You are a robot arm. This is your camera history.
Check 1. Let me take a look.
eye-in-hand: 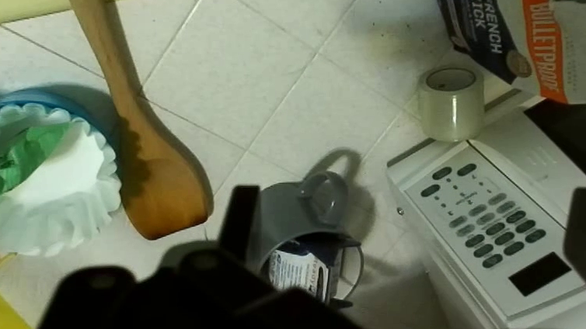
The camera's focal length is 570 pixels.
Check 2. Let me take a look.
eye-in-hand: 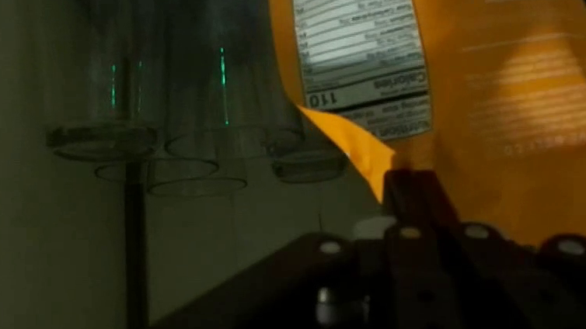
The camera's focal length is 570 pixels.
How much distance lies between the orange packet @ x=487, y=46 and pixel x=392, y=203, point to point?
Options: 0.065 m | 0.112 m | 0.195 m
0.065 m

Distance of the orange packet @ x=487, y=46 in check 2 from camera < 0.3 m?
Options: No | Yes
Yes

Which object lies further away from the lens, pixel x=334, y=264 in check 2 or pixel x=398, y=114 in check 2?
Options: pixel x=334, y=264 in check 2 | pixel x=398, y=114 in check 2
pixel x=398, y=114 in check 2

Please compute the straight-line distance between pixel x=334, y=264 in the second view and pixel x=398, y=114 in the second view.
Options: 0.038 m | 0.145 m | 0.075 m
0.075 m

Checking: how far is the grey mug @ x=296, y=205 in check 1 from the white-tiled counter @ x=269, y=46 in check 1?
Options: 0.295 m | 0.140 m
0.140 m

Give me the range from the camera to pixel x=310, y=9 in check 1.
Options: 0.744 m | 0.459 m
0.459 m

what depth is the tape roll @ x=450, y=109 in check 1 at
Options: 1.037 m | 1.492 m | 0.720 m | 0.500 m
0.500 m

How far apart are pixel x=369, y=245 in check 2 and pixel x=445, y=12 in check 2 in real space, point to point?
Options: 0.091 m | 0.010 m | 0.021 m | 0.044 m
0.091 m

